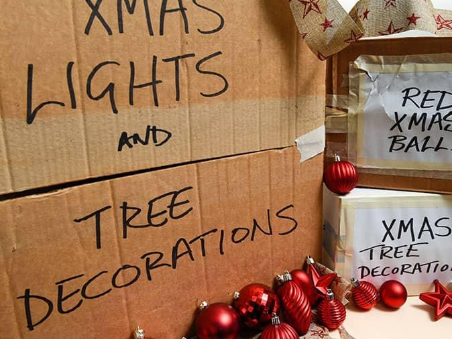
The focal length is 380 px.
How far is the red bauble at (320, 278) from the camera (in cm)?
67.3
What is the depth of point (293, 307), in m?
0.62
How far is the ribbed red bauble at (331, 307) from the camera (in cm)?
63.2
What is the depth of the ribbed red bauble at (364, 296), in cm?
68.1
